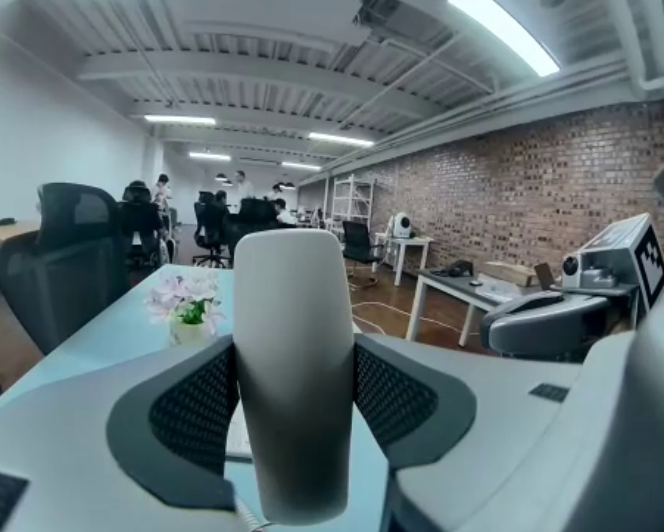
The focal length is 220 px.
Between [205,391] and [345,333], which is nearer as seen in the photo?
[205,391]

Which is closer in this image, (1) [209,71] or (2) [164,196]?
(1) [209,71]

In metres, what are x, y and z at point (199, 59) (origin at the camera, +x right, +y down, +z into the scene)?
(-1.530, -2.443, 1.657)

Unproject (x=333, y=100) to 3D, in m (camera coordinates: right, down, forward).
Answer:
(0.109, -2.871, 3.260)

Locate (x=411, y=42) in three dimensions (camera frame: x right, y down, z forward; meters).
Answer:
(0.852, -2.042, 1.442)

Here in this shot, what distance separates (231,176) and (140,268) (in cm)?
358.4

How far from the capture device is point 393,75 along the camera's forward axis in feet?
7.863

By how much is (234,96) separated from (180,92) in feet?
3.219

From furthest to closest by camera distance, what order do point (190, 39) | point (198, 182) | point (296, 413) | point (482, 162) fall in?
1. point (198, 182)
2. point (482, 162)
3. point (190, 39)
4. point (296, 413)

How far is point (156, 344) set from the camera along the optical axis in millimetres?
443

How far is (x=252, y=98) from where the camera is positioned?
3066mm

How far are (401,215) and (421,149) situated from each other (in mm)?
1557

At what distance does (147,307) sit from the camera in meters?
0.370

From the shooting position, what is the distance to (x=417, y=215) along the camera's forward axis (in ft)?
14.268

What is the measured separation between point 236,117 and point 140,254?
3161mm

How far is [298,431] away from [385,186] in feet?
18.868

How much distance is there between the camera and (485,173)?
2.954 m

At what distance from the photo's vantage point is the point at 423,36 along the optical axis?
1478mm

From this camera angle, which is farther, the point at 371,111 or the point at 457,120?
the point at 371,111

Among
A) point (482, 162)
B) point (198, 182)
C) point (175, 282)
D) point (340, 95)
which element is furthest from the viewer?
point (198, 182)

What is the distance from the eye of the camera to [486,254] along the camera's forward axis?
10.089ft

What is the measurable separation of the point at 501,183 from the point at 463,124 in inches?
44.93

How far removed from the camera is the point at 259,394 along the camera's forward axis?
93mm
